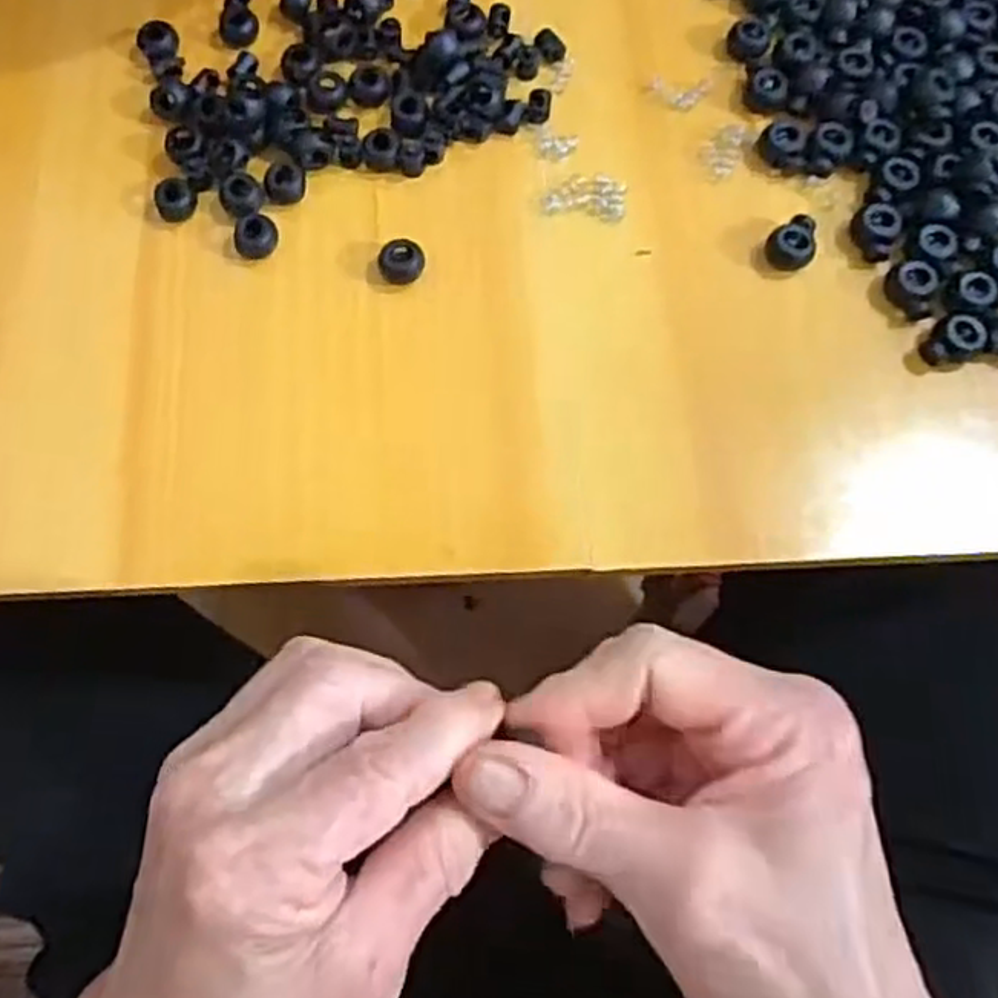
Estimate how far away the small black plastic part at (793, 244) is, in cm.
36.5
